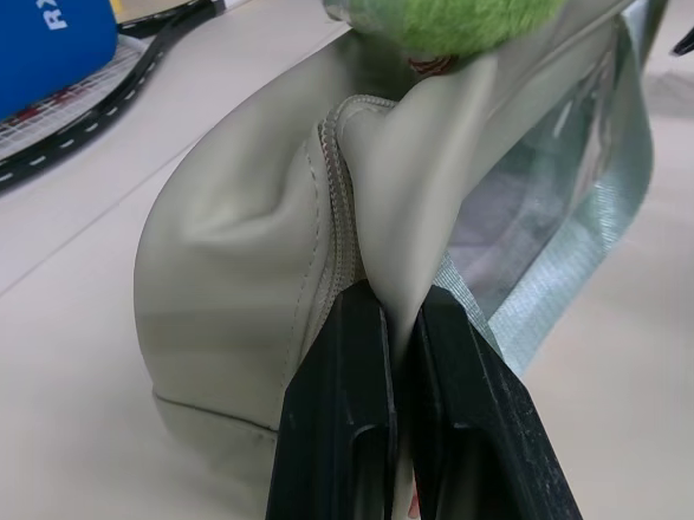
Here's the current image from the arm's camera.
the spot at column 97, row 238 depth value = 303 mm.
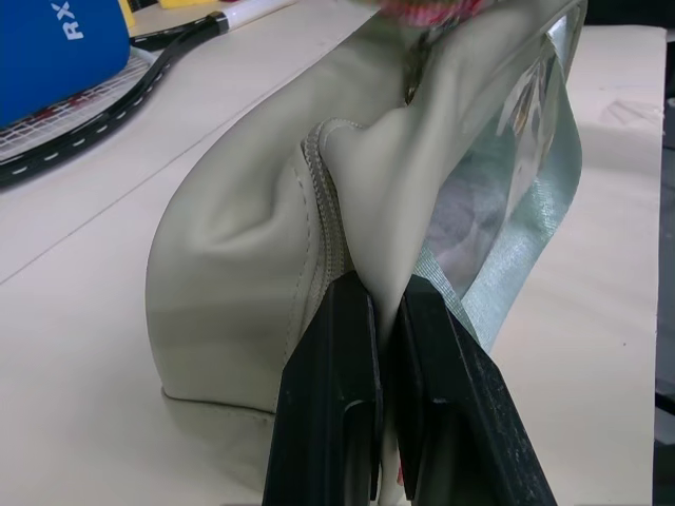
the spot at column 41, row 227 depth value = 300 mm.
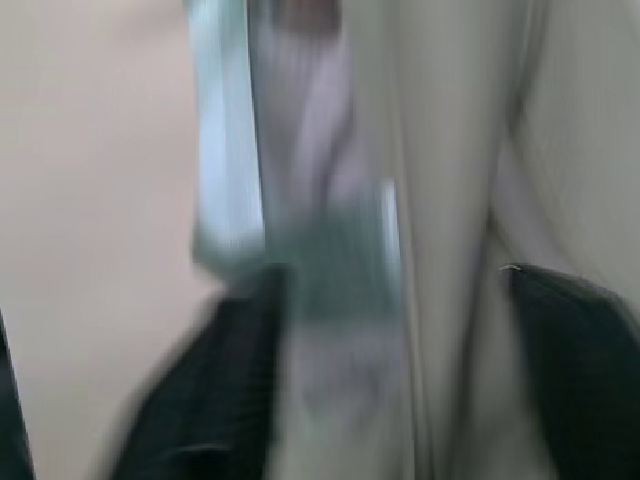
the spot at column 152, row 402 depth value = 68 mm.
